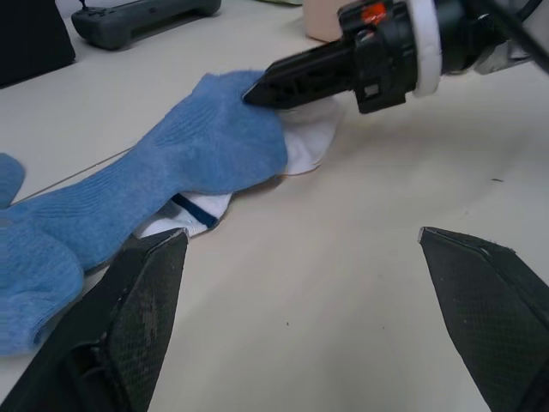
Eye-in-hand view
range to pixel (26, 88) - 39 cm
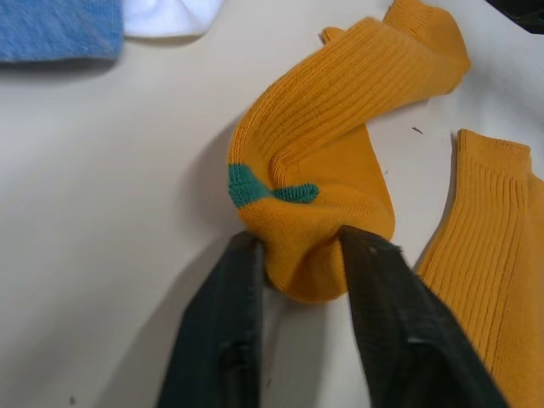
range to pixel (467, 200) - 16 cm
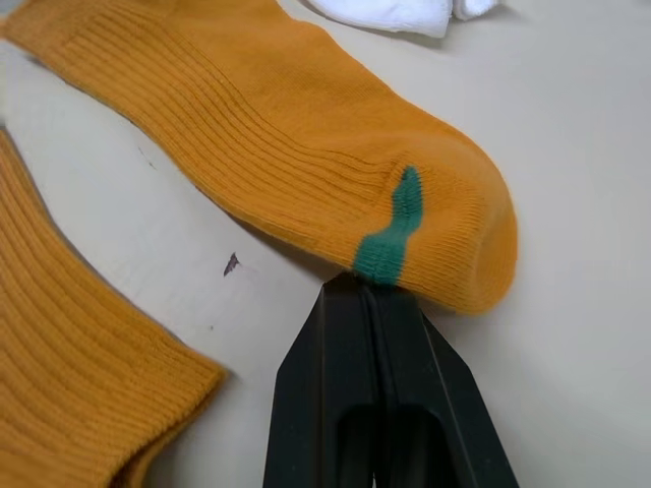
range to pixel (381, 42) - 17 cm
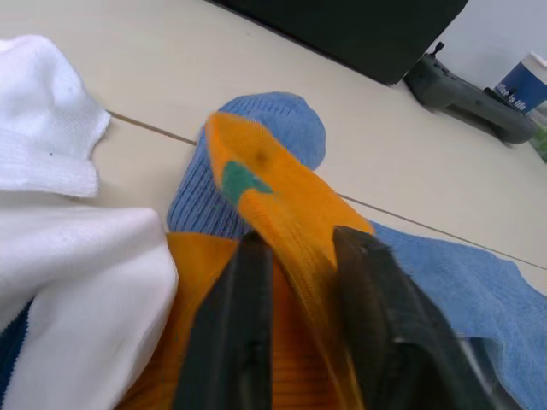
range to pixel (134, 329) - 9 cm
